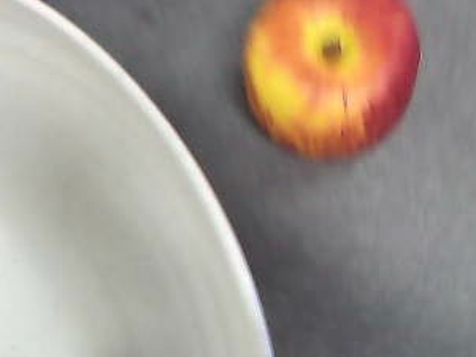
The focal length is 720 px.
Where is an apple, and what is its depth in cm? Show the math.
Position in the image: (333, 43)
Endpoints: (243, 61), (418, 61)
Size in pixels = 418 - 243 = 175 px
True size ~ 7.3 cm
Distance from the camera = focal length * true size / size in pixels = 720 * 7.3 / 175 = 30.0 cm
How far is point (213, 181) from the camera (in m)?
0.34
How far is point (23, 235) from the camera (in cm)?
17.5
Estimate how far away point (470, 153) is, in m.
0.33
